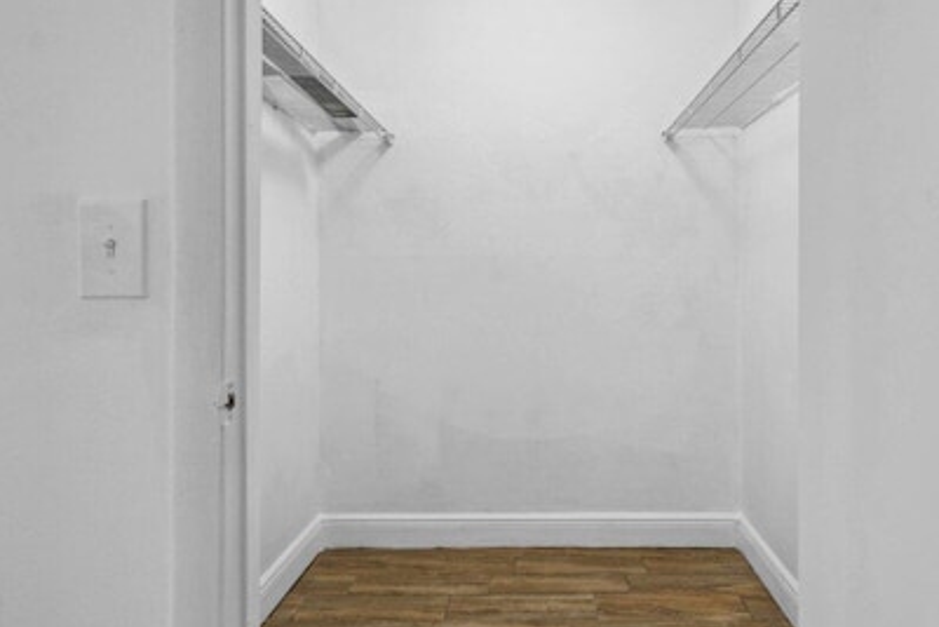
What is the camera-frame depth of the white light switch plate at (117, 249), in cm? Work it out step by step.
Edges: (113, 200), (113, 299)
Physical size across the line of sight ~ 12.5 cm
Apparent size = 299 - 200 = 99 px
Focal length ~ 810 px
Distance from the camera = focal length * physical size / apparent size = 810 * 12.5 / 99 = 102.3 cm
